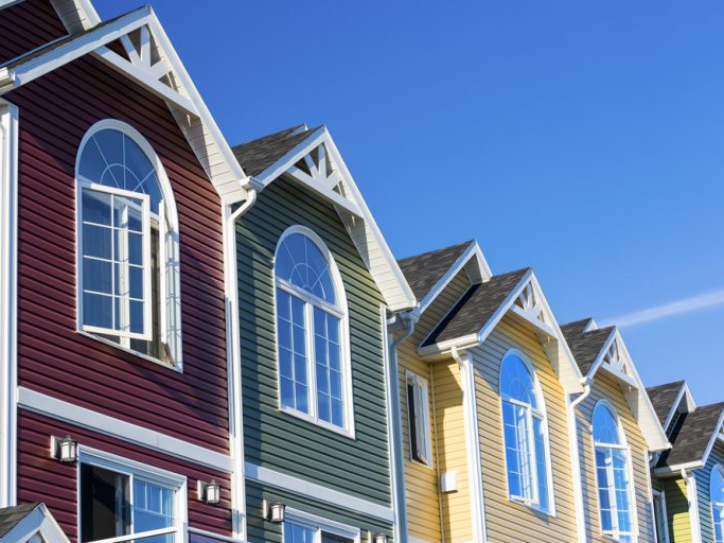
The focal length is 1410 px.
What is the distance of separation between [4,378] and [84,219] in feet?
8.11

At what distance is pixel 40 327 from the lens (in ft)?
46.6

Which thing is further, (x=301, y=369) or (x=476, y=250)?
(x=476, y=250)

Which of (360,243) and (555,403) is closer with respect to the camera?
(360,243)

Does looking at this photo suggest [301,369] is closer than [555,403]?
Yes

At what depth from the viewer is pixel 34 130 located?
14.8 meters

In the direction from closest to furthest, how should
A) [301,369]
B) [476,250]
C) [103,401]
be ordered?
[103,401], [301,369], [476,250]

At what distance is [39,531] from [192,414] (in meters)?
5.11

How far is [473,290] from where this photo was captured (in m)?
24.9

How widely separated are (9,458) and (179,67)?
574 centimetres

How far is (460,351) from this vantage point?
2282 centimetres

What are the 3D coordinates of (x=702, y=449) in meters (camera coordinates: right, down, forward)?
(7.45, 3.89, 31.00)

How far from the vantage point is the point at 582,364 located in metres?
26.7

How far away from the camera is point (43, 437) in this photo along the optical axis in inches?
546

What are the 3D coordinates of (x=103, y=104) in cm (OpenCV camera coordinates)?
(-294, -190, 1603)

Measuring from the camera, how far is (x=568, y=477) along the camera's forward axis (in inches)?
997

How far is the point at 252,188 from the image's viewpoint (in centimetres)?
1777

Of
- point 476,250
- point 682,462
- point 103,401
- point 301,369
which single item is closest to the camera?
point 103,401

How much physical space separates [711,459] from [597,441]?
22.7 feet

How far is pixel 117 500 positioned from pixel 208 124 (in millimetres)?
5002

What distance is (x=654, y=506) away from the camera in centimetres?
3122

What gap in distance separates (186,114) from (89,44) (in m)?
2.02

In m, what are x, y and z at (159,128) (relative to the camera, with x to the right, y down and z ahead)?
(-2.43, -1.71, 16.94)
